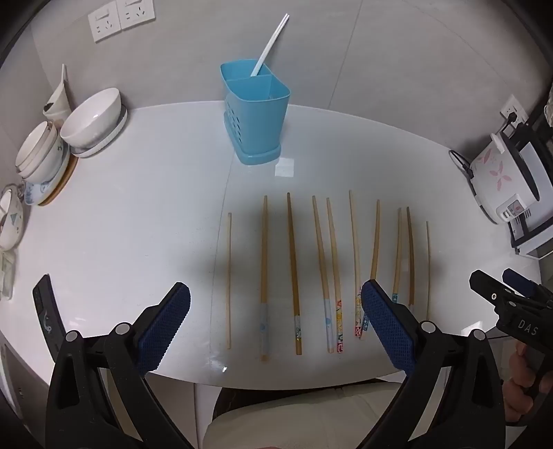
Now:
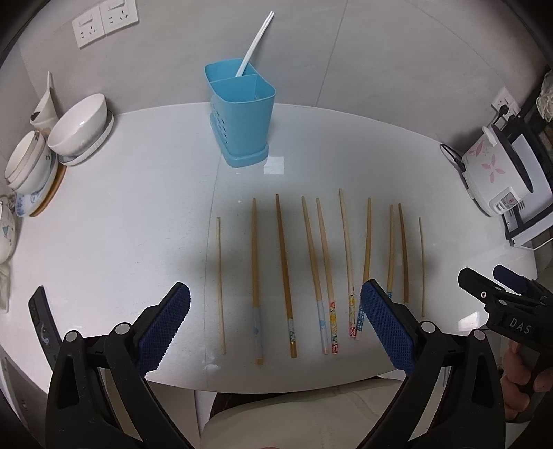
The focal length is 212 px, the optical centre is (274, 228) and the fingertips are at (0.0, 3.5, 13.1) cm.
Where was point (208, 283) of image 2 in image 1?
[217, 277]
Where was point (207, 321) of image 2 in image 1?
[214, 316]
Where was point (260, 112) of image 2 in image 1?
[274, 111]
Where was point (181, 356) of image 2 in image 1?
[186, 350]
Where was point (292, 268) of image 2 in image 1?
[300, 266]
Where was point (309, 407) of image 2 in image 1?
[314, 408]
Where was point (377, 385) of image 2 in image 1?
[382, 388]
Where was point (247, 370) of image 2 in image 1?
[252, 366]
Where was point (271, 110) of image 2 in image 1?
[285, 110]
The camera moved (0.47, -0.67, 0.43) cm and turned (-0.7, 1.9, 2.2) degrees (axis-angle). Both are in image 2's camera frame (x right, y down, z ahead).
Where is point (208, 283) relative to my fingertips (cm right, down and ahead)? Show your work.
Match in image 1: (217, 277)
Lens distortion: small
With the camera's turn undone = (217, 277) rotated by (0.7, -1.9, -2.2) degrees = (211, 277)
Shift in y = 277 − 283 = -6 px, too small to triangulate
Depth ≈ 26.8 cm
Right of the camera ≈ -8.8 cm
Down from the camera ≈ 7.4 cm
From the fingertips = (right, down, depth) − fingertips = (-8.8, 7.4, 26.8) − (0.0, 3.5, 13.1) = (-8.8, 3.9, 13.7) cm
Between the fingers? no
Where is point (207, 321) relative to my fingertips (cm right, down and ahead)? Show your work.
Match in image 1: (214, 316)
Lens distortion: too large to triangulate
Depth ≈ 24.7 cm
Right of the camera ≈ -8.6 cm
Down from the camera ≈ 12.2 cm
From the fingertips = (right, down, depth) − fingertips = (-8.6, 12.2, 24.7) − (0.0, 3.5, 13.1) = (-8.6, 8.7, 11.6) cm
Between the fingers? no
